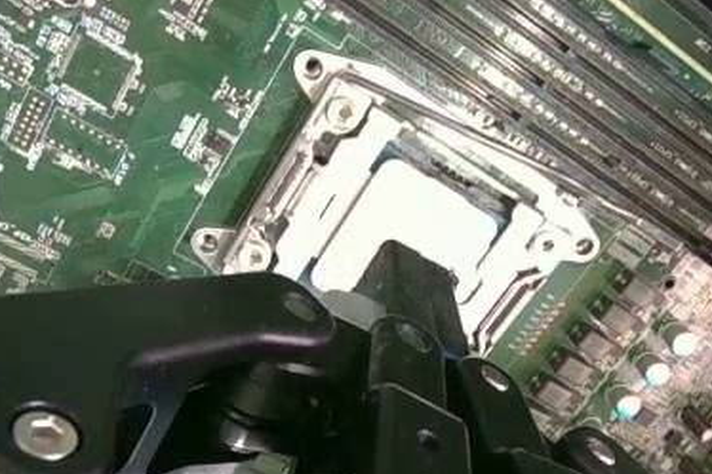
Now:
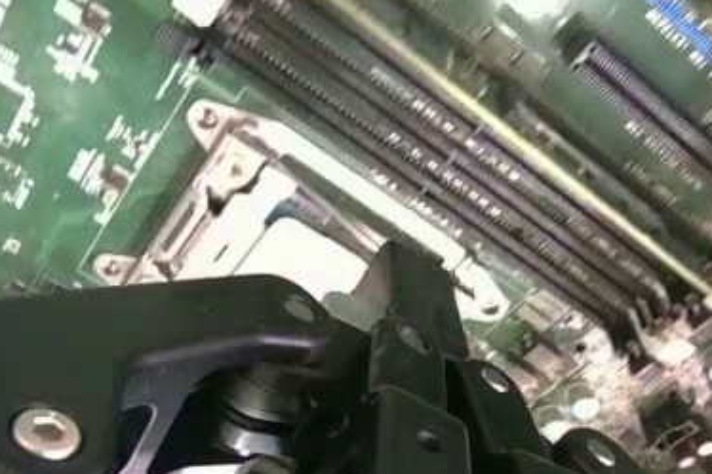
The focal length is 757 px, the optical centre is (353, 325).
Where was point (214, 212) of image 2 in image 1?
[320, 163]
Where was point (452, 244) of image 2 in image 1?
[544, 181]
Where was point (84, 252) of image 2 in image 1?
[181, 229]
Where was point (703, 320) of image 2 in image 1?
out of view
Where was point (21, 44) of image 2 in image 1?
[134, 9]
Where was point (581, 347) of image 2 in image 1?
[670, 283]
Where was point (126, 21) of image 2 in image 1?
out of view
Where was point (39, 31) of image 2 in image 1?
out of view
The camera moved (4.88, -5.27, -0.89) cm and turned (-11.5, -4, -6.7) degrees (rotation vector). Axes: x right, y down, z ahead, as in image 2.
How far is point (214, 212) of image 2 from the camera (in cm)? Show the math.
In image 1: (320, 163)
Lens distortion: small
Corrected for the turn = (320, 163) rotated by (11.5, 4, 6.7) degrees = (402, -5)
Disparity in y = -5 - 212 = -217 px
Pixels from centre = -5 - 325 = -330 px
Depth = (focal length * move down - pixels from centre * move ahead) / disparity = (757 * (-5.27) - (-330) * (-0.89)) / (-217) = (-3989.39 - 293.7) / (-217) = -4283.09 / (-217) = 19.7 cm
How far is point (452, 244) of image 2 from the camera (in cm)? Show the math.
In image 1: (544, 181)
Lens distortion: small
Corrected for the turn = (544, 181) rotated by (11.5, 4, 6.7) degrees = (641, 39)
Disparity in y = 39 - 244 = -205 px
Pixels from centre = 39 - 325 = -286 px
Depth = (focal length * move down - pixels from centre * move ahead) / disparity = (757 * (-5.27) - (-286) * (-0.89)) / (-205) = (-3989.39 - 254.54) / (-205) = -4243.93 / (-205) = 20.7 cm
